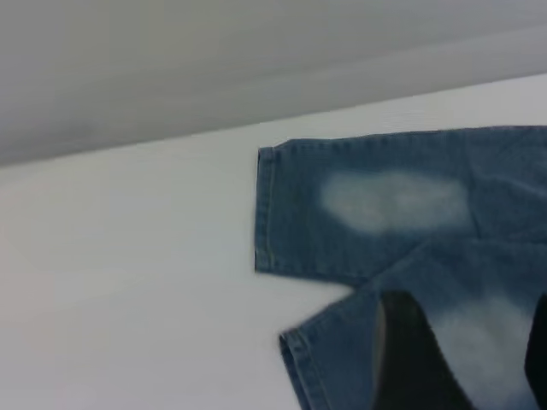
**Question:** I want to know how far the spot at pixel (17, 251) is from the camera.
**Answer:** 60.0 cm

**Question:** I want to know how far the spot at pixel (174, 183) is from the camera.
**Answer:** 65.9 cm

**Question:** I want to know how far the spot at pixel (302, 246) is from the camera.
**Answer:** 58.8 cm

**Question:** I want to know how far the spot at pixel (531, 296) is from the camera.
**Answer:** 52.8 cm

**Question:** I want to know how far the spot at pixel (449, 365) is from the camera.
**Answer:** 48.9 cm

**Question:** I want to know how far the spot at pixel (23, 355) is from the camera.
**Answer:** 51.9 cm

